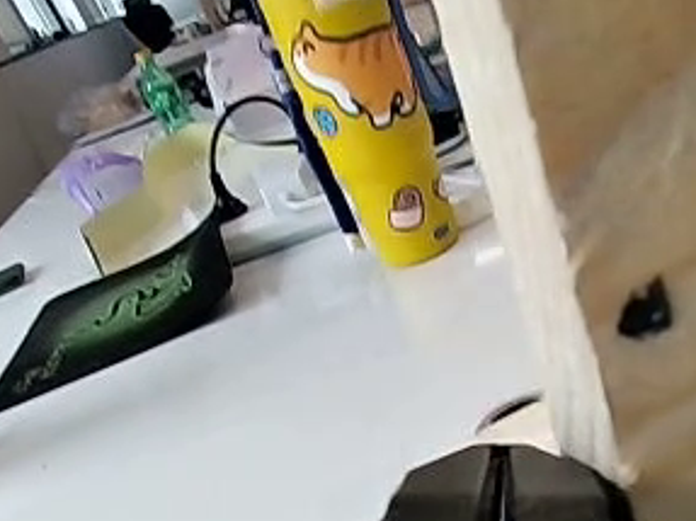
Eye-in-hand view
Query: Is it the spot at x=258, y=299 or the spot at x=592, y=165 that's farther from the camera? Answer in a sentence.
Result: For the spot at x=258, y=299 versus the spot at x=592, y=165, the deeper object is the spot at x=258, y=299.
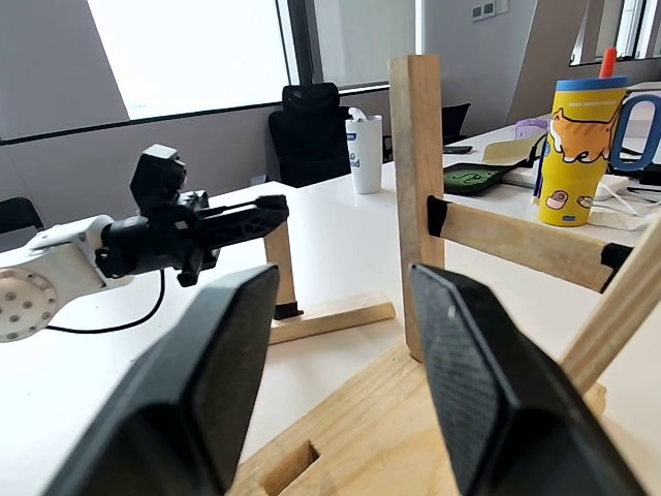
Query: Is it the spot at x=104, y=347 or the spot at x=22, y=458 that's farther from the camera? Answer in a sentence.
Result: For the spot at x=104, y=347 versus the spot at x=22, y=458, the deeper object is the spot at x=104, y=347.
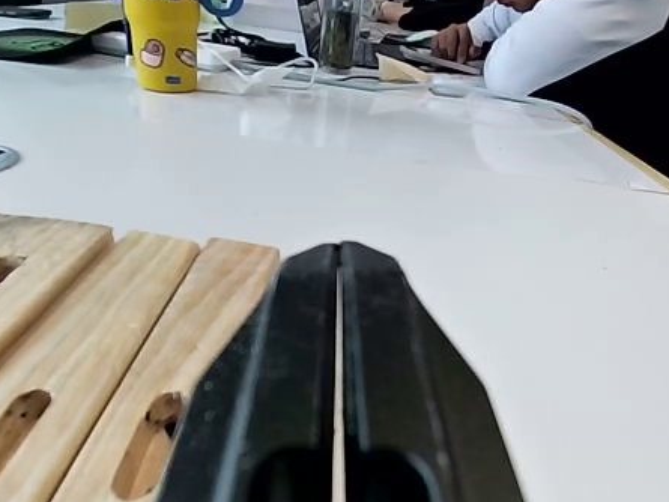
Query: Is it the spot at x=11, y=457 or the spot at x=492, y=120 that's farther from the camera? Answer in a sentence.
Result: For the spot at x=11, y=457 versus the spot at x=492, y=120, the deeper object is the spot at x=492, y=120.
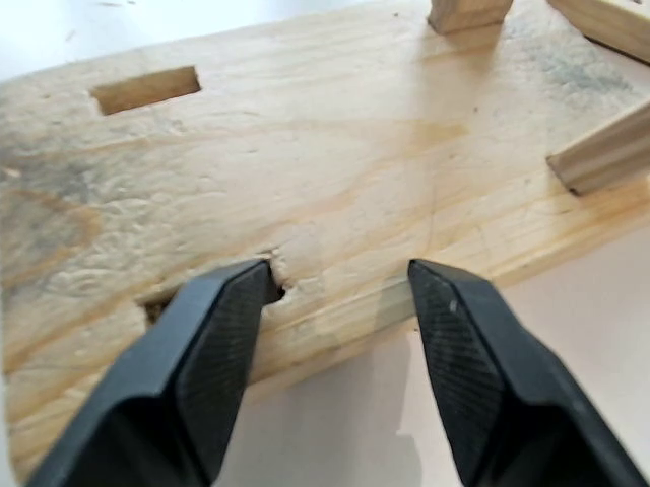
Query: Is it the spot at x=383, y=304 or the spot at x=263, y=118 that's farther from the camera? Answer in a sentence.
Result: For the spot at x=383, y=304 versus the spot at x=263, y=118, the deeper object is the spot at x=263, y=118.
